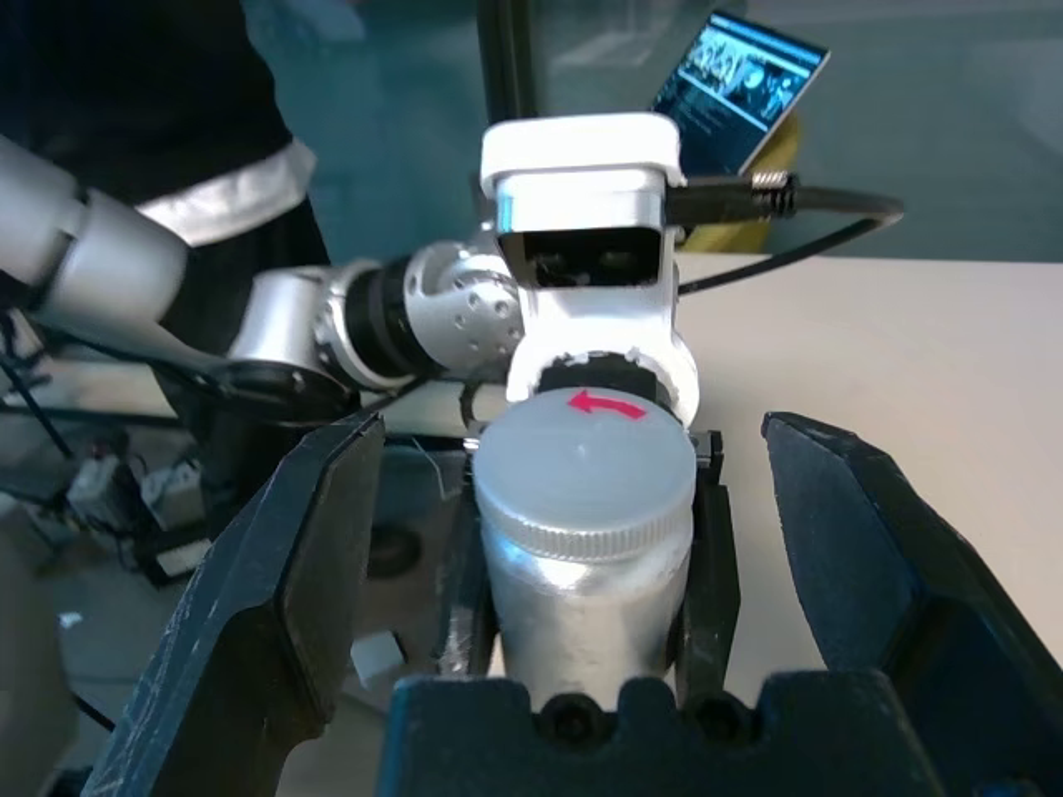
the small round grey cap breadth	1.9 in.
